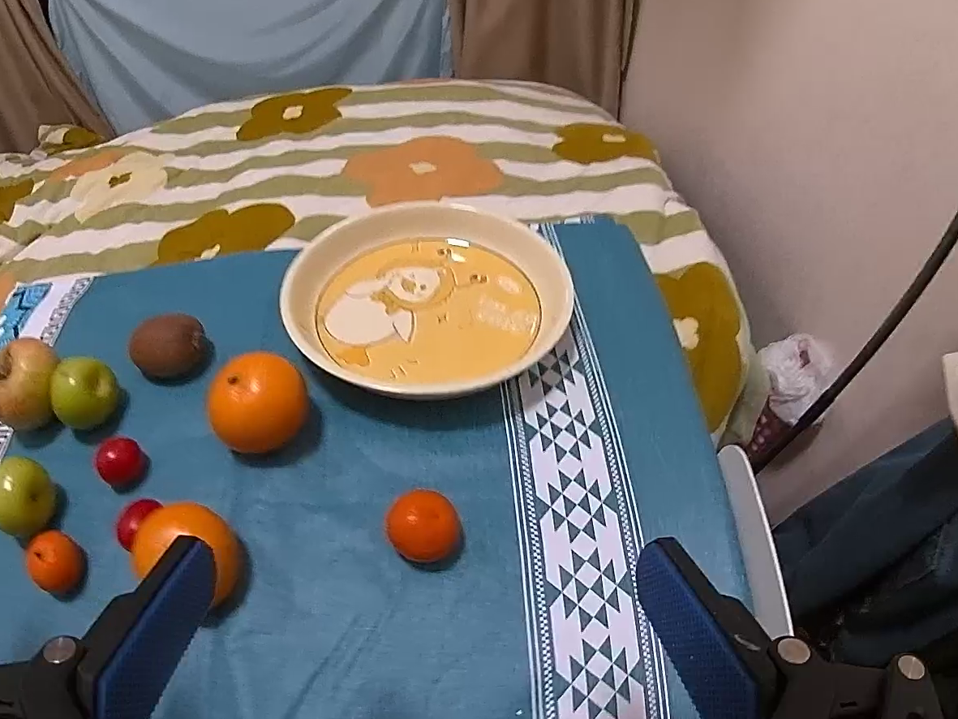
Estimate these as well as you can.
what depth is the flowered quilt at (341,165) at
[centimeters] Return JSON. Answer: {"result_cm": 86.1}
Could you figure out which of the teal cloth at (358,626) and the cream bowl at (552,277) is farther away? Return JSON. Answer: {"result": "cream bowl"}
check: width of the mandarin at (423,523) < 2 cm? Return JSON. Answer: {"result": false}
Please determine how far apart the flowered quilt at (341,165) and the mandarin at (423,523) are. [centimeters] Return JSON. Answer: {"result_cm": 82.1}
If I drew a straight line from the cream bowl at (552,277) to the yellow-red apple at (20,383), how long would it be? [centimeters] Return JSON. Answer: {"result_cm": 39.6}
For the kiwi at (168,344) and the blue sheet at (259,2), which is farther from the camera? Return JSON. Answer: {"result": "blue sheet"}
